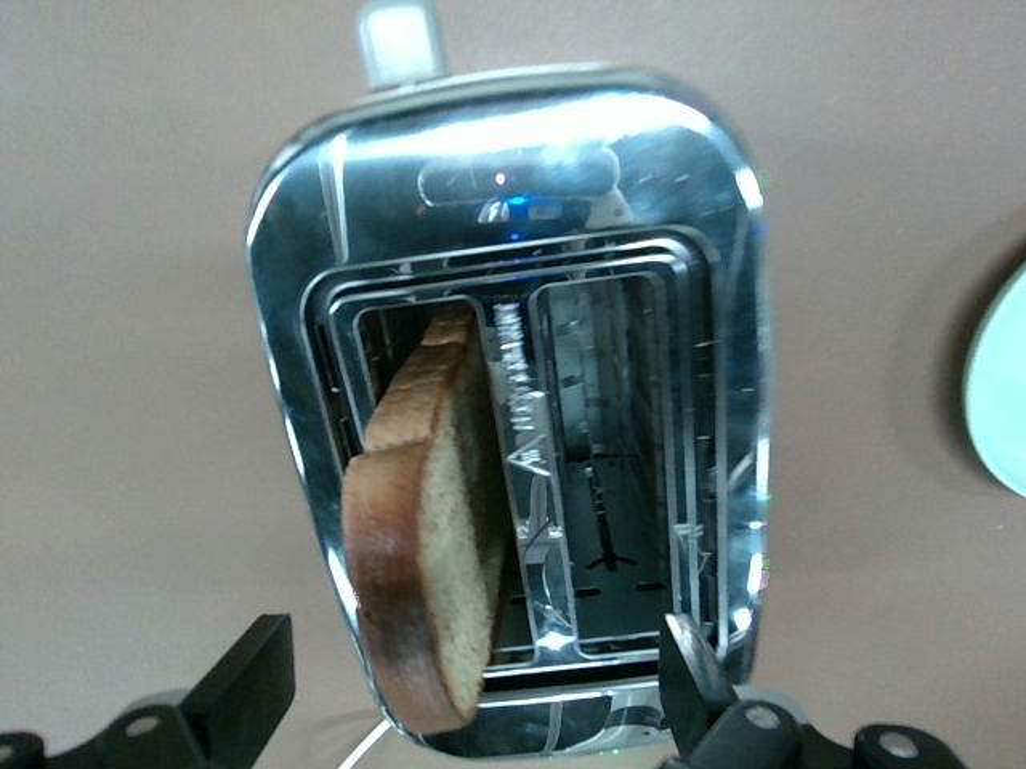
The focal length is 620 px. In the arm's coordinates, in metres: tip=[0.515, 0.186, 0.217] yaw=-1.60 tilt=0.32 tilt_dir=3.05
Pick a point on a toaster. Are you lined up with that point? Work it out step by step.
Toaster: at (706, 290)
Where the gripper would land: (492, 491)
Offset right in the image ≈ 0.065 m
Offset up in the image ≈ 0.077 m
Image right, in the arm's axes = (cos(yaw), sin(yaw)) = (cos(-1.60), sin(-1.60)) = (-0.029, -1.000)
Image up, in the arm's axes = (-sin(yaw), cos(yaw)) = (1.000, -0.029)
Move = offset right × image right + offset up × image up = 0.065 × (-0.029, -1.000) + 0.077 × (1.000, -0.029) = (0.075, -0.067) m
New position = tip + move = (0.515, 0.186) + (0.075, -0.067) = (0.590, 0.119) m
Length of the move = √(0.075² + (-0.067)²) = 0.101 m
Lined up (within 0.02 m)? 0.101 ≥ 0.02, so no
